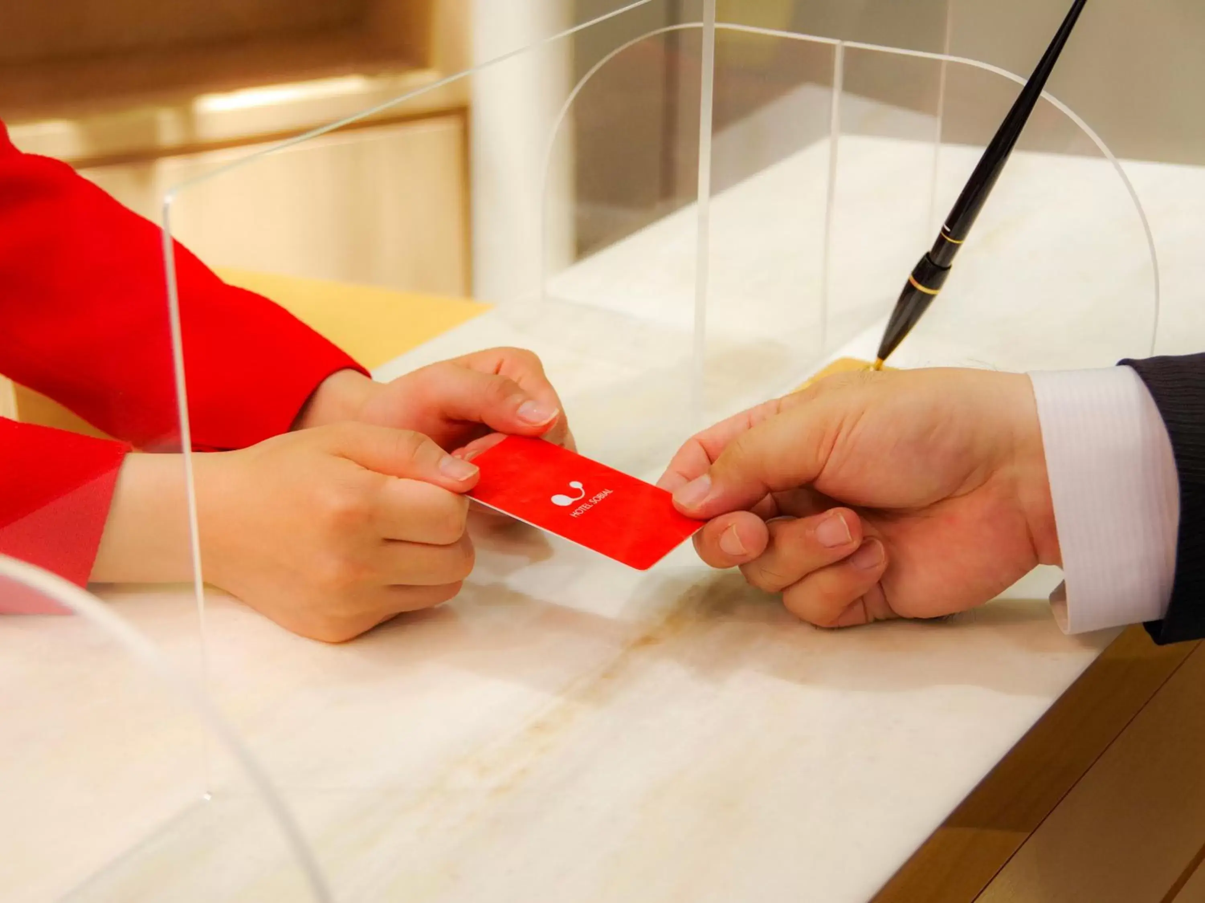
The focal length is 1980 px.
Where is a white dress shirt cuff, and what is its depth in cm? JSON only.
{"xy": [1109, 497], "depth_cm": 77.9}
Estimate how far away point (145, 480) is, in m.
0.692
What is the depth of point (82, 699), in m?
0.630
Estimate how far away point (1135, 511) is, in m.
0.778
